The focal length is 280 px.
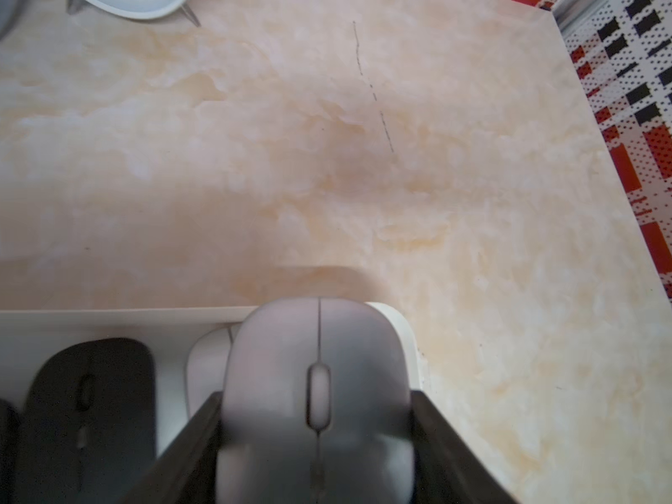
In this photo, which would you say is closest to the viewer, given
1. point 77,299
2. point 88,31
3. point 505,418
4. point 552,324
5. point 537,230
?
point 77,299

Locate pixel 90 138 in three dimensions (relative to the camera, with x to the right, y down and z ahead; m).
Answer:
(-0.167, -0.072, 0.178)

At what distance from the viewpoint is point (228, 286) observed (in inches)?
7.47

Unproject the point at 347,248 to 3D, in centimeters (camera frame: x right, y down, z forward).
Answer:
(0.9, -0.3, 23.2)

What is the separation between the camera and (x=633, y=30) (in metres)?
0.441

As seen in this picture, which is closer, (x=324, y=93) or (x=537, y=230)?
(x=324, y=93)

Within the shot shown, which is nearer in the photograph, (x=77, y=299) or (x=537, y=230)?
(x=77, y=299)

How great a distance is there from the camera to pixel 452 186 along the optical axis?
0.961ft

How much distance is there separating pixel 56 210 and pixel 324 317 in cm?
19.2

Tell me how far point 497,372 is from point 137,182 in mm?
316

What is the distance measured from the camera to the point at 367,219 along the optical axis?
9.66 inches

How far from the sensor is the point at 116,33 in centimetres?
20.2

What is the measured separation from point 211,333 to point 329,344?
11.5 cm

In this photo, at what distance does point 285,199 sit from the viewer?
22.2 cm

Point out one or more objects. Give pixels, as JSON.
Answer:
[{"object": "shallow white plastic storage box", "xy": [81, 316]}]

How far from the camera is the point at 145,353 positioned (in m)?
0.148

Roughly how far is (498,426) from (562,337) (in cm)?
11.7

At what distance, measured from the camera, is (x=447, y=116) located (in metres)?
0.317
